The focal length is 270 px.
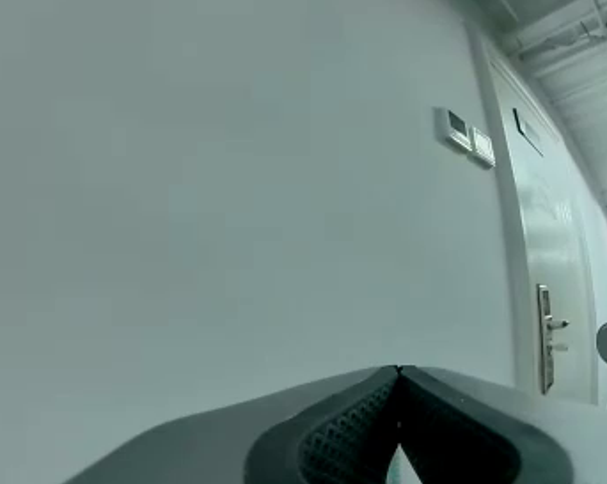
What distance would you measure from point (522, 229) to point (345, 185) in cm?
52.9

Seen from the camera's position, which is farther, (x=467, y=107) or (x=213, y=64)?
(x=467, y=107)

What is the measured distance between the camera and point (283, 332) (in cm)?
28.0

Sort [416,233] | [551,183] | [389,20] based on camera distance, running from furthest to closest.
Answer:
[551,183], [389,20], [416,233]

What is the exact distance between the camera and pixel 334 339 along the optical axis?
0.989ft

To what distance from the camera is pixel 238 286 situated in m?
0.273

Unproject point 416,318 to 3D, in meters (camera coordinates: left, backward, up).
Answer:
(-0.158, -0.356, -0.114)

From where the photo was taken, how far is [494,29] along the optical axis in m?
0.937

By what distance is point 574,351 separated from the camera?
27.77 inches

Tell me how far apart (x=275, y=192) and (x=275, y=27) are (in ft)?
0.862

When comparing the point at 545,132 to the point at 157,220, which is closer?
the point at 157,220

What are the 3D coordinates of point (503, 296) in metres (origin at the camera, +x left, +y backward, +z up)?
(-0.433, -0.475, -0.129)

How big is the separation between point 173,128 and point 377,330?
1.078 feet

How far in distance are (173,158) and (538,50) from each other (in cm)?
202.0

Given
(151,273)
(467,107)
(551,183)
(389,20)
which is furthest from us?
(551,183)

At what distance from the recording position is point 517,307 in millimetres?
495

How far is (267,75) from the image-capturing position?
32.9 centimetres

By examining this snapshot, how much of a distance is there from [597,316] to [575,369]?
79.3 cm

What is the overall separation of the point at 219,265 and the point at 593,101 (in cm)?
290.4

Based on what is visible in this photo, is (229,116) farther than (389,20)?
No

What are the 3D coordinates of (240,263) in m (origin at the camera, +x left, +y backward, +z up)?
(0.063, -0.277, -0.021)

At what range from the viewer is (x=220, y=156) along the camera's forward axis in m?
0.289

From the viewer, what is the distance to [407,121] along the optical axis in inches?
17.15
